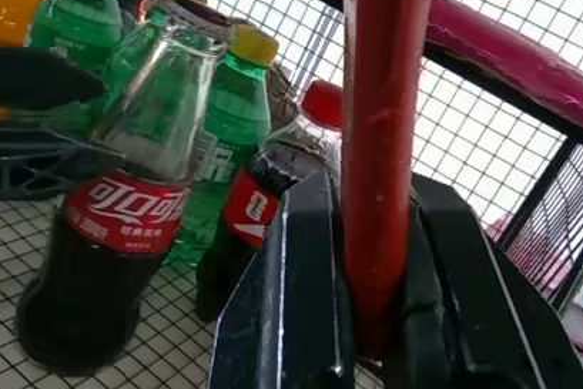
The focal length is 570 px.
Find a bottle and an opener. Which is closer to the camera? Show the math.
Bottle: pixel (116, 238), depth ≈ 24.0 cm
Opener: pixel (388, 53), depth ≈ 5.8 cm
Depths: 5.8 < 24.0
Closer: opener
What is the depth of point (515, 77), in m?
0.13
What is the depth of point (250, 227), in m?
0.31
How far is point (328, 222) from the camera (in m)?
0.07
